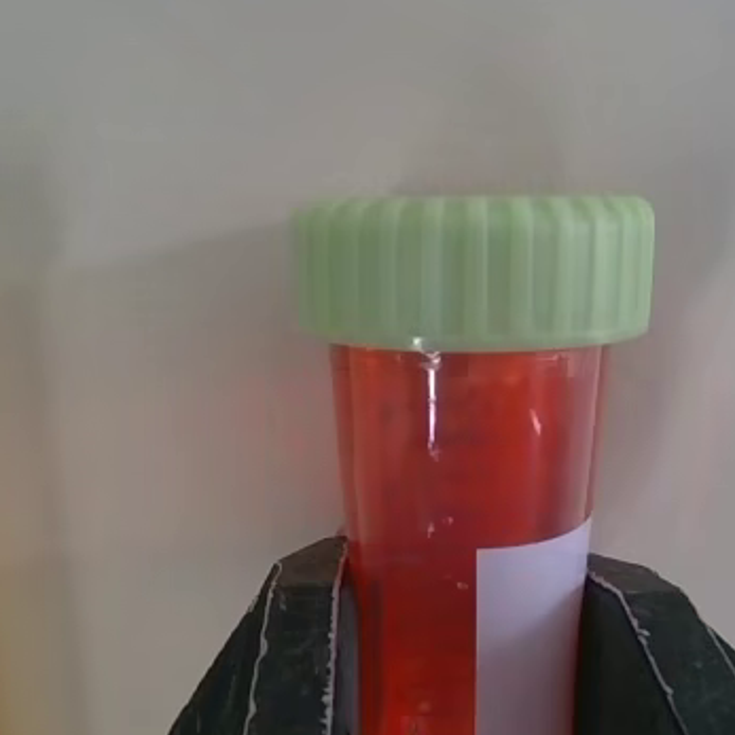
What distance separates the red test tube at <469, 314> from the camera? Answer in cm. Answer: around 7.4 cm
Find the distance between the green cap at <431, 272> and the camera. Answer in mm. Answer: around 74 mm
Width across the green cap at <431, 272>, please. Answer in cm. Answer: around 1.3 cm
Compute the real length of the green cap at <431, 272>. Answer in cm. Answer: around 3.4 cm
